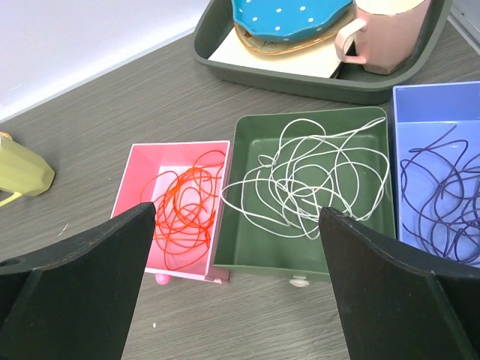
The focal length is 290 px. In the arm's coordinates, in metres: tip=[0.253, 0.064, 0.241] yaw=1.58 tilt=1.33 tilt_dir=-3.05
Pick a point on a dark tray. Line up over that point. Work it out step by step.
Dark tray: pixel (357, 86)
Where the gripper would land: (302, 274)
Offset right in the picture ≈ 0.091 m
Offset up in the picture ≈ 0.205 m
Picture right, in the arm's axes = (cos(yaw), sin(yaw)) = (cos(1.58), sin(1.58)) = (-0.009, 1.000)
Picture up, in the arm's axes = (-sin(yaw), cos(yaw)) = (-1.000, -0.009)
Move = offset right × picture right + offset up × picture up = 0.091 × (-0.009, 1.000) + 0.205 × (-1.000, -0.009) = (-0.206, 0.089) m
New position = tip + move = (0.253, 0.064) + (-0.206, 0.089) = (0.047, 0.153) m
Distance to move = √((-0.206)² + 0.089²) = 0.224 m
Lined up before the move (within 0.02 m)? 0.224 ≥ 0.02, so no
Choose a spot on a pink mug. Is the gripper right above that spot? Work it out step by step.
Pink mug: pixel (384, 29)
Where the gripper would land: (302, 274)
Offset right in the picture ≈ 0.128 m
Offset up in the picture ≈ 0.253 m
Picture right, in the arm's axes = (cos(yaw), sin(yaw)) = (cos(1.58), sin(1.58)) = (-0.009, 1.000)
Picture up, in the arm's axes = (-sin(yaw), cos(yaw)) = (-1.000, -0.009)
Move = offset right × picture right + offset up × picture up = 0.128 × (-0.009, 1.000) + 0.253 × (-1.000, -0.009) = (-0.254, 0.126) m
New position = tip + move = (0.253, 0.064) + (-0.254, 0.126) = (-0.001, 0.190) m
Distance to move = √((-0.254)² + 0.126²) = 0.284 m
Lined up (within 0.02 m)? 0.284 ≥ 0.02, so no
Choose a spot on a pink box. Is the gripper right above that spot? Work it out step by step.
Pink box: pixel (148, 160)
Where the gripper would land: (302, 274)
Offset right in the picture ≈ -0.210 m
Offset up in the picture ≈ 0.167 m
Picture right, in the arm's axes = (cos(yaw), sin(yaw)) = (cos(1.58), sin(1.58)) = (-0.009, 1.000)
Picture up, in the arm's axes = (-sin(yaw), cos(yaw)) = (-1.000, -0.009)
Move = offset right × picture right + offset up × picture up = -0.210 × (-0.009, 1.000) + 0.167 × (-1.000, -0.009) = (-0.165, -0.212) m
New position = tip + move = (0.253, 0.064) + (-0.165, -0.212) = (0.088, -0.148) m
Distance to move = √((-0.165)² + (-0.212)²) = 0.269 m
Lined up (within 0.02 m)? 0.269 ≥ 0.02, so no
